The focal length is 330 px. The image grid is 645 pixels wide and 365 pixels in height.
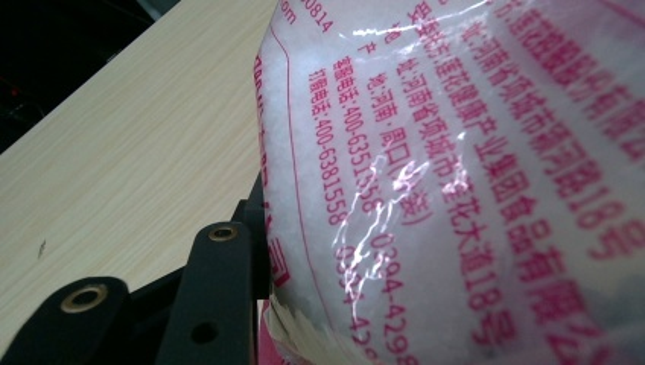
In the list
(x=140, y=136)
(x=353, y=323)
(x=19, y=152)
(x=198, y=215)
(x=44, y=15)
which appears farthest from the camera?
(x=44, y=15)

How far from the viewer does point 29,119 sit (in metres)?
1.38

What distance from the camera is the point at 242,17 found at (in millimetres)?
329

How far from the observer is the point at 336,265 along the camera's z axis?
0.07 meters

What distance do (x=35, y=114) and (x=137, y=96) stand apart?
59.67 inches

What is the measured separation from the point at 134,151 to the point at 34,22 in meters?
1.37

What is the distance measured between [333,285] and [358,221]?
0.01 meters

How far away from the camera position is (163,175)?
24.9cm

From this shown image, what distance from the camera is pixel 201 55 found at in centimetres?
32.2

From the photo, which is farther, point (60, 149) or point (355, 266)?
point (60, 149)

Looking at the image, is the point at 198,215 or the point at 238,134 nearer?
the point at 198,215

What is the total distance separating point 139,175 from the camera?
0.857ft

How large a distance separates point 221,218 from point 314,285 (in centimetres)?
15.0

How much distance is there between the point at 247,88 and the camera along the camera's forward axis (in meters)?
0.26

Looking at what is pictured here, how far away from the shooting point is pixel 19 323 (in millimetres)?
229

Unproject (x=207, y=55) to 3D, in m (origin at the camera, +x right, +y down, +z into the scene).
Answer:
(-0.109, -0.122, 0.316)

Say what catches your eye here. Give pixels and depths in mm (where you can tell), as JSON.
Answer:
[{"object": "pale wood-grain worktop", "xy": [122, 143], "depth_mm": 295}, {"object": "clear plastic bag", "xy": [472, 175]}]

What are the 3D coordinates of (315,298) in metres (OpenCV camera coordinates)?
(-0.001, 0.024, 0.068)
